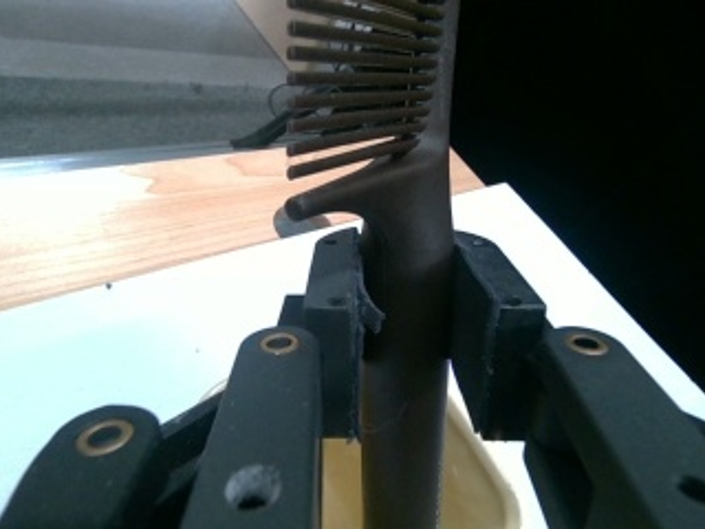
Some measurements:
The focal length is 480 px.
> Compute the depth difference, the surface at 60,300 minus the dark comb at 404,289.
5.3 in
> depth of the surface at 111,177
12.4 in
> The surface at 239,95 is less than 30 in from camera, true? True or false?
false
> Give me the depth of the surface at 415,49.
3.4 in
> Let me check the distance from the dark comb at 404,289 to the surface at 111,177.
11.3 in
> Give an estimate of the distance between the surface at 415,49 and the surface at 194,144.
53.4 in
> Does the surface at 402,258 lie beyond 2 in of the camera? True or false?
true
> Compare the depth of the surface at 40,131 and the surface at 194,144. Which is farther?
the surface at 194,144
